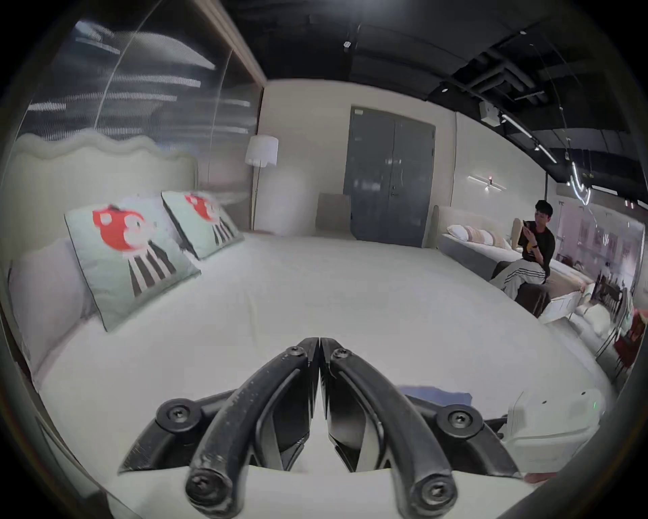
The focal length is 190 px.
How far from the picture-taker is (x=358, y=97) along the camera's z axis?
224.4cm

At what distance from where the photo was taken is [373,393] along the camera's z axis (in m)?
0.060

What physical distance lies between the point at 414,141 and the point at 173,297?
3402mm

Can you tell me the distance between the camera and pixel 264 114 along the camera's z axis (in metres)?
2.298

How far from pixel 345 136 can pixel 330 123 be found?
0.952 ft

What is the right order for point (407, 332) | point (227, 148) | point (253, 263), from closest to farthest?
1. point (407, 332)
2. point (253, 263)
3. point (227, 148)

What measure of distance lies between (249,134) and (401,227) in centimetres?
270.0

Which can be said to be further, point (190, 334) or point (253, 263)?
point (253, 263)

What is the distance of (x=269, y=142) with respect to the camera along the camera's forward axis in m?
1.800

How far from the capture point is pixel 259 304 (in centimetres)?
50.1

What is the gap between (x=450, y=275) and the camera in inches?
33.85

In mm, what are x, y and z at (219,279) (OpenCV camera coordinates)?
(-367, 71, 607)

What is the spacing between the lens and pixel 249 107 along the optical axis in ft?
6.410

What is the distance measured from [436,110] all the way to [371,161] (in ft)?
5.429

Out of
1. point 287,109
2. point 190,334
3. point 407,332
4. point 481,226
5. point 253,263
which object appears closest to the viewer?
point 190,334

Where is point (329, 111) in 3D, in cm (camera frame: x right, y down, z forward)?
(7.0, -221.0, 232.3)

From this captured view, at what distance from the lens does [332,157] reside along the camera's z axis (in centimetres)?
255.9

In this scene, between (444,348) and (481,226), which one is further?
(481,226)

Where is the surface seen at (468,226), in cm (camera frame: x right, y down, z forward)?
(232.4, -52.3, 249.7)

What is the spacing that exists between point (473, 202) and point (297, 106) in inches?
134.23

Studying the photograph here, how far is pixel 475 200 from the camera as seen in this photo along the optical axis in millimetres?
2714

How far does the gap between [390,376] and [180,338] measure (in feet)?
1.451
